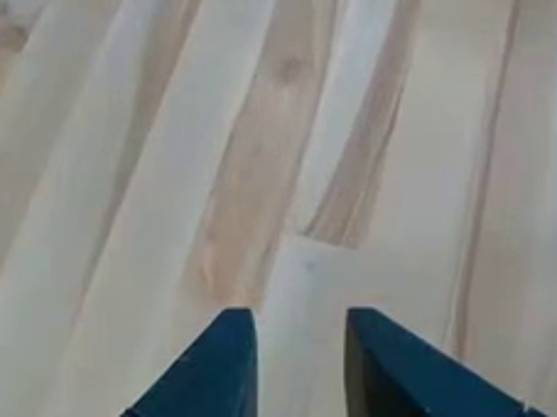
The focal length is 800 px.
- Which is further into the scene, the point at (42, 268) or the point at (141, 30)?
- The point at (141, 30).
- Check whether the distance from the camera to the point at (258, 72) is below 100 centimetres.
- Yes.
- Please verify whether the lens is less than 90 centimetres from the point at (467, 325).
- Yes.
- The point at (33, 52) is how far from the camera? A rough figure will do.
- Approximately 47 centimetres.
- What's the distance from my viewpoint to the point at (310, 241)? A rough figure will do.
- Approximately 42 centimetres.
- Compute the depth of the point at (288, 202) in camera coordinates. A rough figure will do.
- Approximately 43 centimetres.
